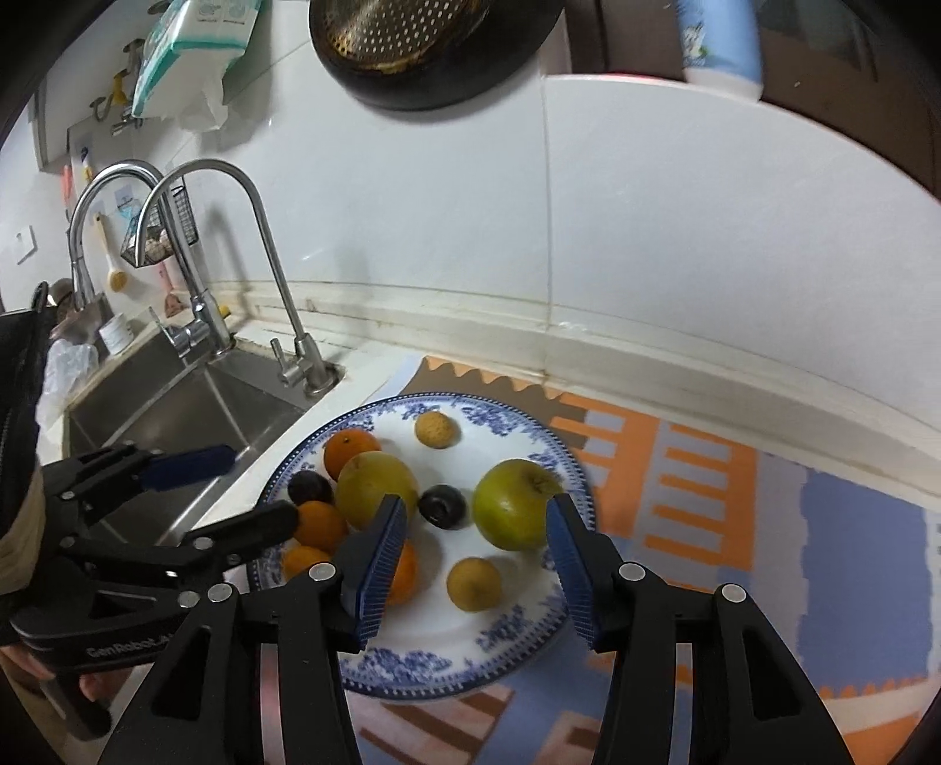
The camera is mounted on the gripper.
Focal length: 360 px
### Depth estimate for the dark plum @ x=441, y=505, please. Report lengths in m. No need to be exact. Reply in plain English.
The dark plum @ x=441, y=505 has a depth from the camera of 0.20 meters.

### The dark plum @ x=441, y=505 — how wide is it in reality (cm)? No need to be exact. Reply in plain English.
The physical width of the dark plum @ x=441, y=505 comes out to 3 centimeters.

